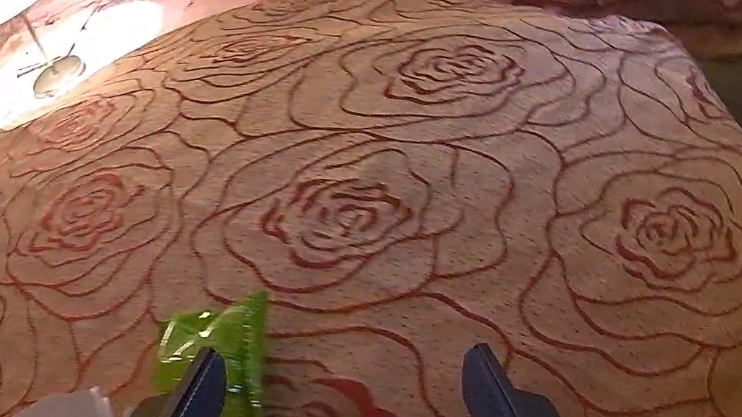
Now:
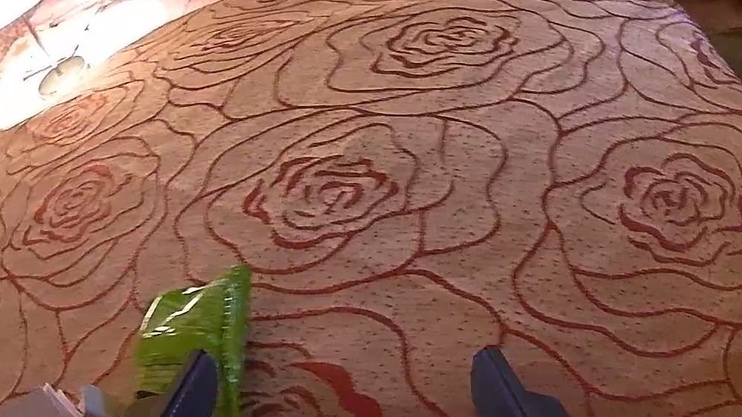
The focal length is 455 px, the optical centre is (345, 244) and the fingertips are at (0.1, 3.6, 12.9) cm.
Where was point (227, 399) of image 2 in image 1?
[250, 416]
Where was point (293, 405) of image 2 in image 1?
out of view
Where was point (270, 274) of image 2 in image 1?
[289, 293]
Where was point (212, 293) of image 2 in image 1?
[232, 319]
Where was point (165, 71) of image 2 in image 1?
[175, 82]
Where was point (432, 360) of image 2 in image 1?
[444, 378]
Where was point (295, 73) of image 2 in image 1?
[309, 93]
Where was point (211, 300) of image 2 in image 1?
[231, 327]
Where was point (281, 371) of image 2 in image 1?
[302, 386]
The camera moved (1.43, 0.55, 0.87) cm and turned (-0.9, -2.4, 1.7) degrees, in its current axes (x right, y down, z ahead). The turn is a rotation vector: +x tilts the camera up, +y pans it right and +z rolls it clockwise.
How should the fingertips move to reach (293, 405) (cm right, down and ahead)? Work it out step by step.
Same point in image 1: out of view, so can't triangulate
Depth ~ 14.1 cm
Right of the camera ~ -1.7 cm
Down from the camera ~ 5.3 cm
From the fingertips = (right, down, depth) - fingertips = (-1.7, 5.3, 14.1) - (0.1, 3.6, 12.9) = (-1.8, 1.7, 1.2) cm
Between the fingers? no
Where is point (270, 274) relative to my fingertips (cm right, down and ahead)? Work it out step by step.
Same point in image 1: (289, 293)
Lens distortion: small
Corrected for the turn = (289, 293) rotated by (0.9, 2.4, -1.7) degrees = (310, 287)
Disparity in x = 310 - 270 = 40 px
Pixels from centre = 310 - 345 = -35 px
Depth = (focal length * move right - pixels from centre * move ahead) / disparity = (455 * 1.43 - (-35) * 0.87) / 40 = (650.65 - (-30.45)) / 40 = 681.1 / 40 = 17.0 cm
Right of the camera = (x - centre x) * depth / focal length = (270 - 345) * 17.0 / 455 = -2.8 cm
Down from the camera = (y - centre y) * depth / focal length = (274 - 244) * 17.0 / 455 = 1.1 cm
From the fingertips = (right, down, depth) - fingertips = (-2.8, 1.1, 17.0) - (0.1, 3.6, 12.9) = (-2.9, -2.5, 4.1) cm
Between the fingers? no
